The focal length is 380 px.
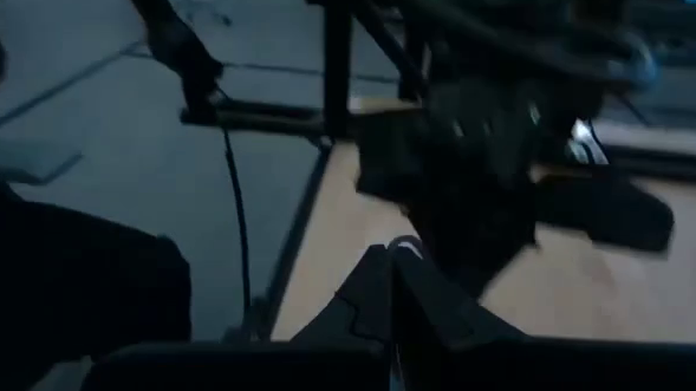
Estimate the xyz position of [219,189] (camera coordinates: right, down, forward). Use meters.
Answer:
(-0.548, -0.025, 1.632)

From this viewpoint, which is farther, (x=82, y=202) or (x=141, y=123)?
(x=141, y=123)

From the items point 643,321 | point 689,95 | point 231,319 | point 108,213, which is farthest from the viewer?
point 689,95

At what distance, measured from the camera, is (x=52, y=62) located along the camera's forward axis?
2565mm

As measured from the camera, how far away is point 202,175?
1708 millimetres

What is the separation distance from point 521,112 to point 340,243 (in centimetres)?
30.9

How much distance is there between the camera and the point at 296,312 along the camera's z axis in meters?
0.400

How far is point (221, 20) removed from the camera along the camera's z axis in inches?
134.76

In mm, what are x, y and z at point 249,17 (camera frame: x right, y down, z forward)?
(-906, -1649, 3539)

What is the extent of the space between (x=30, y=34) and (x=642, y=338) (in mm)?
3985

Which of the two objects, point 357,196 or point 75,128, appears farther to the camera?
point 75,128

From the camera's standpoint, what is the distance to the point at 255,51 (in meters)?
2.879

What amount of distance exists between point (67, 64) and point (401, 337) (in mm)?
3228

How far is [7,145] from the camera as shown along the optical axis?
2.039 feet

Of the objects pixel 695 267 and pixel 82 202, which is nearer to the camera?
pixel 695 267

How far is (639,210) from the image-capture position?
0.161 meters

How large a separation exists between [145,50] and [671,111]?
11.713 feet

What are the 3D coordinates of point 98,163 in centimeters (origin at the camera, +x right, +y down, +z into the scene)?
(-114.3, -14.6, 174.6)

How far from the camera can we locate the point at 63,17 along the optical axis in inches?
129.19

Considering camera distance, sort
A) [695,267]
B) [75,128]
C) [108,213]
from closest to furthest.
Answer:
[695,267]
[108,213]
[75,128]

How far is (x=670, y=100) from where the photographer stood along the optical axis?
2.442 metres

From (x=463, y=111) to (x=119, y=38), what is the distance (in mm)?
3546

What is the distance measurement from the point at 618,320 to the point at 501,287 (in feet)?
0.406
